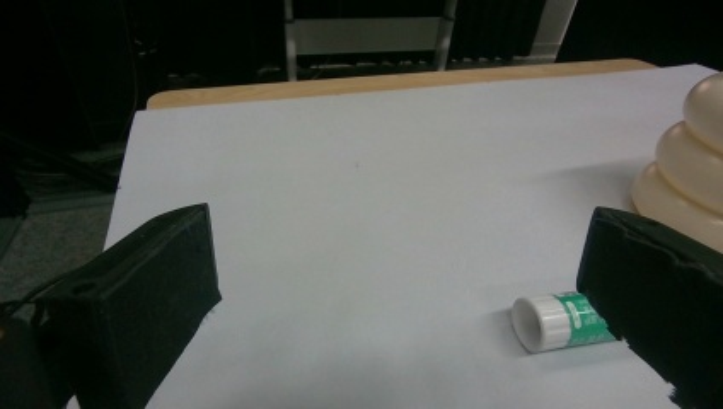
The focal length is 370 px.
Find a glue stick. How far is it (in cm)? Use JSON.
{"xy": [556, 319], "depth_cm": 17.0}
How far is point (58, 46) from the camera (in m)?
1.122
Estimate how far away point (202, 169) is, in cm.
28.6
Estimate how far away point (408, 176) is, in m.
0.295
